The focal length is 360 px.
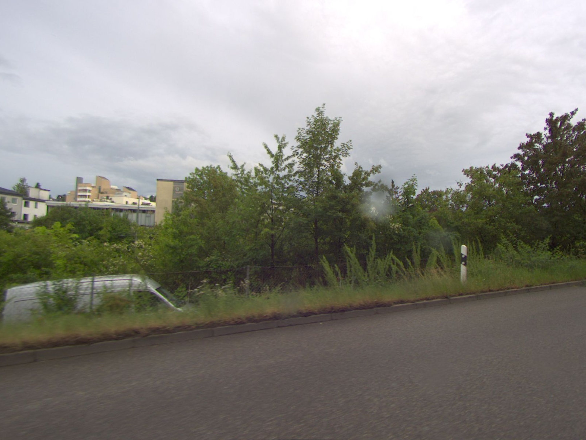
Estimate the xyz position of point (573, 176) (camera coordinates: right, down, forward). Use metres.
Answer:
(10.91, -1.62, 13.80)

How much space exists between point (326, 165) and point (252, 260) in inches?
188

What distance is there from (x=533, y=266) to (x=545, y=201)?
650 centimetres

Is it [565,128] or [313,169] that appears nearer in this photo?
[313,169]

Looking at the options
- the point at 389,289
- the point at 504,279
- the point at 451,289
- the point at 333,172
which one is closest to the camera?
the point at 389,289

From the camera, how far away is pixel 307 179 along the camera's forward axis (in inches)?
550

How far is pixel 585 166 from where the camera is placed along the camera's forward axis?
50.8 feet

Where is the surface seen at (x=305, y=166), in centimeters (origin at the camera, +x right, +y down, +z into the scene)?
(51, -205, 1438)

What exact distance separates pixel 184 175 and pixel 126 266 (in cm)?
4465

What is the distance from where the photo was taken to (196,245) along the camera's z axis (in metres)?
16.2

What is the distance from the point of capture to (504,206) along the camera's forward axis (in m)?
15.2

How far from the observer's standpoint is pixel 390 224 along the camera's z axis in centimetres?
1410

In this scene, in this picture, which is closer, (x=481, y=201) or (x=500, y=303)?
(x=500, y=303)

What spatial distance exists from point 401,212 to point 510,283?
7.01 m

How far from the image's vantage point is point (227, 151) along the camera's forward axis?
14985 mm

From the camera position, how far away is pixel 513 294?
321 inches

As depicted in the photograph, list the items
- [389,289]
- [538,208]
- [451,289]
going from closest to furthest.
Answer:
[389,289]
[451,289]
[538,208]

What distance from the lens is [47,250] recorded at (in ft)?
49.8

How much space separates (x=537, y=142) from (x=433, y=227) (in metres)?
7.03

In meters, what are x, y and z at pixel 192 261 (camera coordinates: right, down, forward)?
(-4.14, 1.65, 14.96)

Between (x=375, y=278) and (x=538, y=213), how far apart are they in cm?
1052

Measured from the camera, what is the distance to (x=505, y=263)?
11.4m
